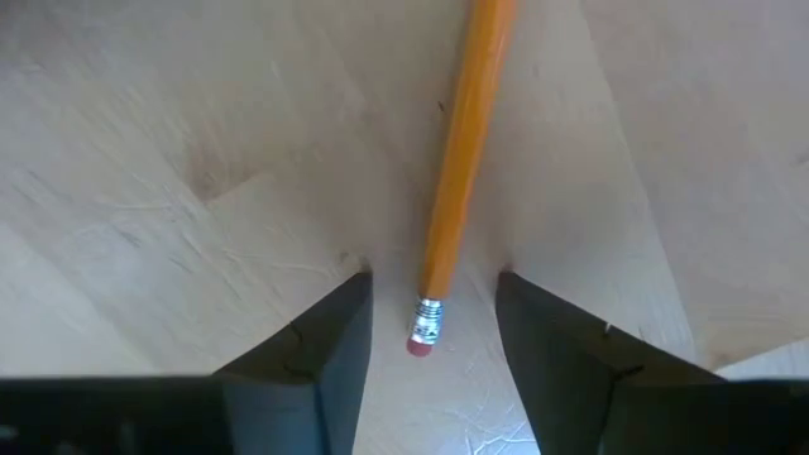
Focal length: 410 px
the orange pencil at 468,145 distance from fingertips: 4.3 centimeters
